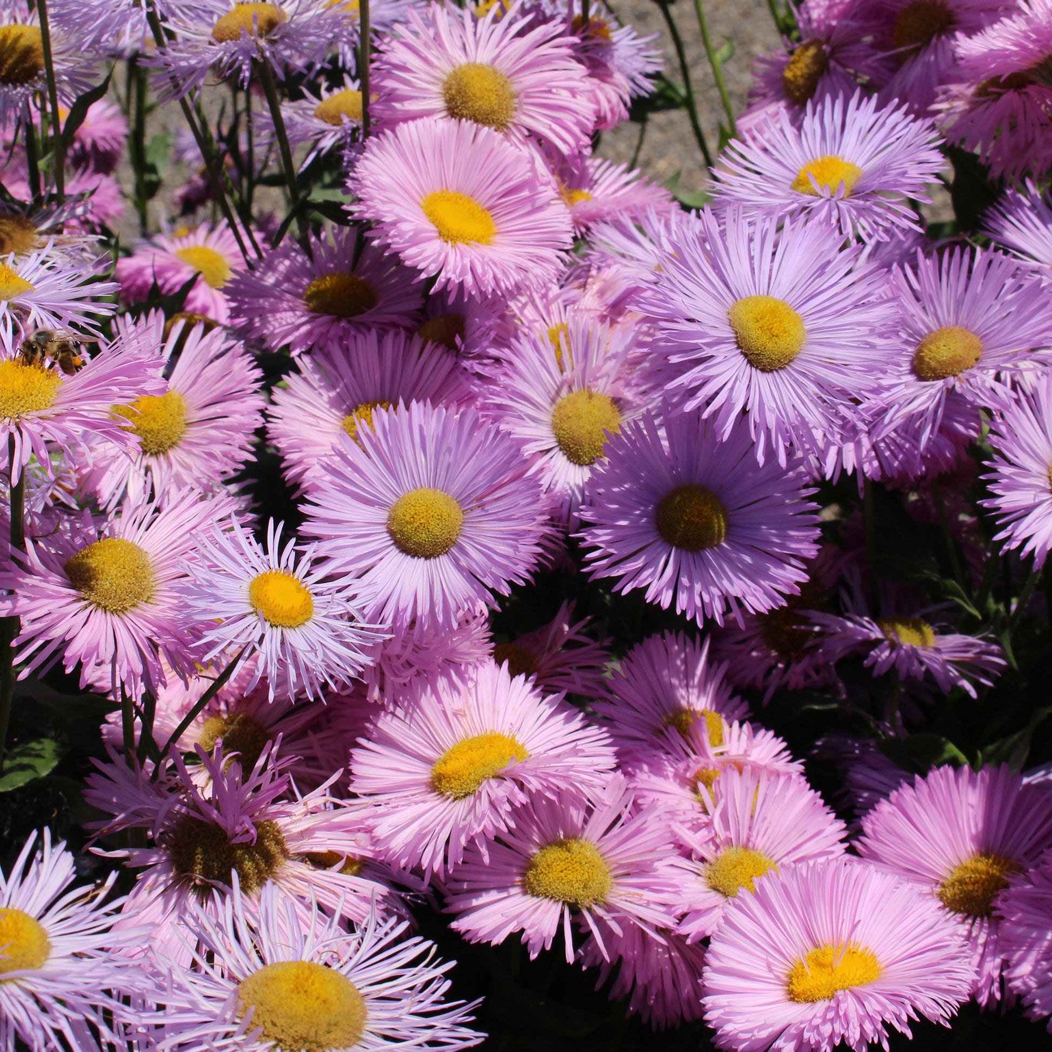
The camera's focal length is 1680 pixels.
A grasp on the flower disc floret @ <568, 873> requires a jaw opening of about 1.6 centimetres.
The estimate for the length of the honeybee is 1.1 centimetres.
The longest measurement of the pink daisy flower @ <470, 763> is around 4.6 centimetres.
